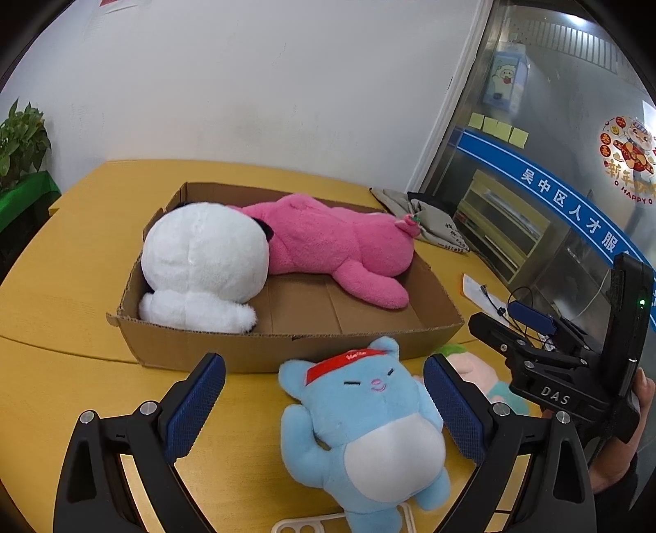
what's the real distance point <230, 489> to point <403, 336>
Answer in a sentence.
Between point <230, 489> and point <403, 336>, the distance is 26.0 cm.
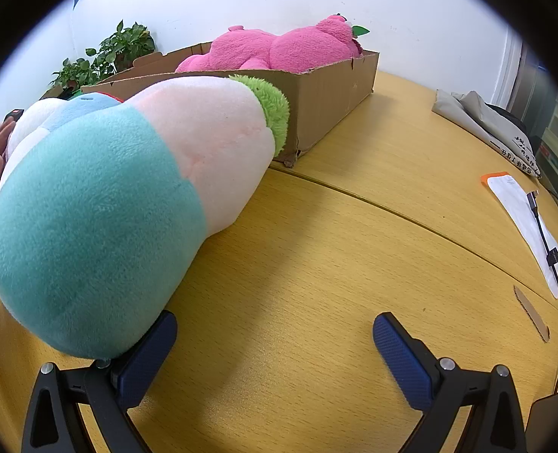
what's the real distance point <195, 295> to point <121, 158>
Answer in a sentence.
Between point <195, 295> and point <121, 158>, the distance is 9.4 cm.
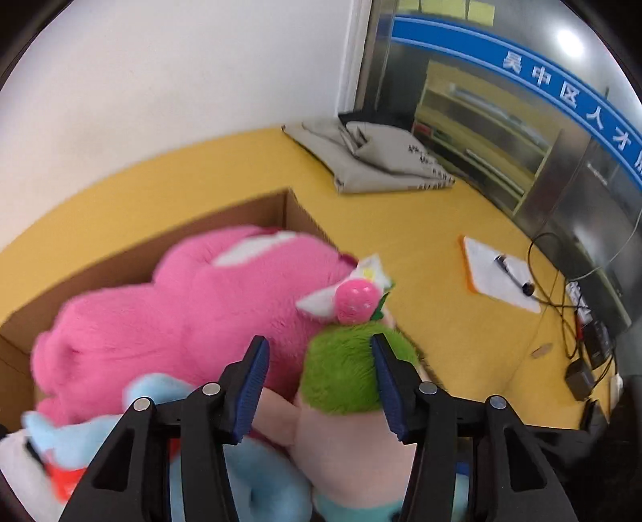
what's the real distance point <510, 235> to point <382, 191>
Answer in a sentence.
Between point <510, 235> and point <382, 191>, the distance is 32.7 cm.
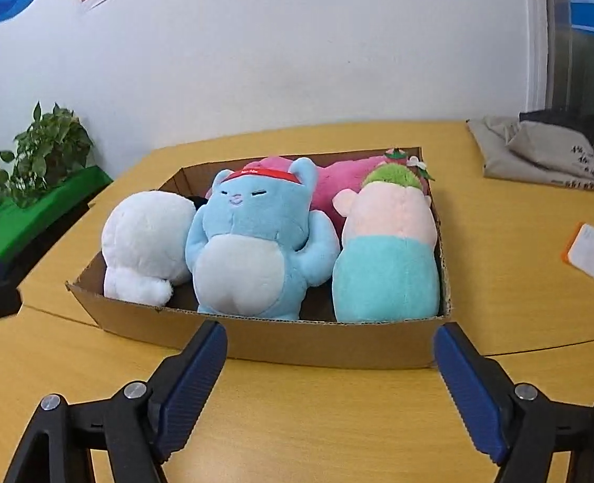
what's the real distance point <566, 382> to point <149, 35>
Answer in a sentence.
Between point <566, 382> and point <149, 35>, the distance is 129.3 cm.
